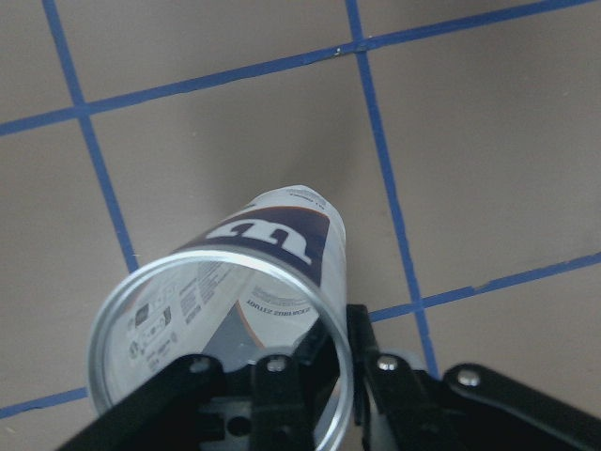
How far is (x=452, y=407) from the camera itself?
0.103 metres

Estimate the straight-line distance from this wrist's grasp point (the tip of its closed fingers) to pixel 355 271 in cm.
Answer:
24.3

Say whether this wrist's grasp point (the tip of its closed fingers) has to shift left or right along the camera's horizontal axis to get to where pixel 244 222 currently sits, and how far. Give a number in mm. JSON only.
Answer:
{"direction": "left", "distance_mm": 38}

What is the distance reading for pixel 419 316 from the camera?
0.409 meters

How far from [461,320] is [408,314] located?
0.052m

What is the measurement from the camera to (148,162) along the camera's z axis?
375mm

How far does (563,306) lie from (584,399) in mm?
100

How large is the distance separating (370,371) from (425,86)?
0.326 metres

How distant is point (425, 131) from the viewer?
0.389m

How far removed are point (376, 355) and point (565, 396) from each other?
41.3 centimetres

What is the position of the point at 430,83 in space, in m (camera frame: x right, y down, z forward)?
(0.107, -0.123, 0.385)

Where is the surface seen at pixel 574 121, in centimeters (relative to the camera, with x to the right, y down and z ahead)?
(24.2, -9.3, 39.8)

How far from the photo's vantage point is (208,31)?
366 mm

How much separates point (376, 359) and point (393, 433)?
3.4 cm

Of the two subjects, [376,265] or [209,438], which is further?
[376,265]

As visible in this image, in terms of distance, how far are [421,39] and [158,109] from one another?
9.17 inches

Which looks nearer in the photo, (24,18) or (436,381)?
(436,381)

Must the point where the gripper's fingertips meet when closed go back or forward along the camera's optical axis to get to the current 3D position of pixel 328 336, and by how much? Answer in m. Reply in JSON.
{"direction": "back", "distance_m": 0.027}

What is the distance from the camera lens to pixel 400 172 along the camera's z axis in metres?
0.392

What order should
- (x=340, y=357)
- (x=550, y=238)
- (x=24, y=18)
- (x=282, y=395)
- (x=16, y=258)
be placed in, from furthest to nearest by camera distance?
(x=550, y=238) → (x=16, y=258) → (x=24, y=18) → (x=340, y=357) → (x=282, y=395)

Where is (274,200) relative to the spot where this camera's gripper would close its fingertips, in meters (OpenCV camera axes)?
(-0.030, -0.052, 0.085)

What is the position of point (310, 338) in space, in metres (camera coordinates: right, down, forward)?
(0.001, 0.034, 0.132)

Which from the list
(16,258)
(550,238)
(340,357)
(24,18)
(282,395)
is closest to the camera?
(282,395)

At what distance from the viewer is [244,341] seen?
239 millimetres

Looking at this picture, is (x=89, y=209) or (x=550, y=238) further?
(x=550, y=238)

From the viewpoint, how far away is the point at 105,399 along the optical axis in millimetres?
162

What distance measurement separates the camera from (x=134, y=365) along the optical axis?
0.568ft
